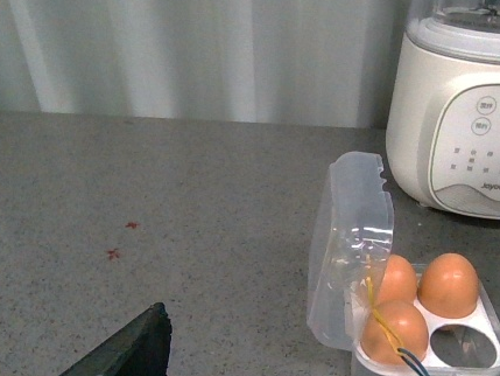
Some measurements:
In this shot, the vertical image direction of the box near x=466, y=356 with respect to the egg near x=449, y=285 is down.
In image coordinates, the box near x=466, y=356 lies on the following side of the gripper: right.
The egg is out of line with the gripper, and to fix that it must be moved in the image to the left.
